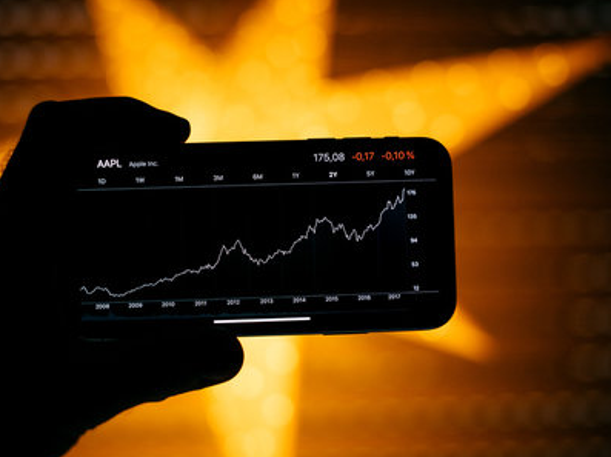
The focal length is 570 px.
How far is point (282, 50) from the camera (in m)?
0.291
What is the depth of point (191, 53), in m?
0.289
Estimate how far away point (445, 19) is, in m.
0.297
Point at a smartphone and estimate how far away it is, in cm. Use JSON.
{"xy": [267, 239], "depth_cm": 21.2}
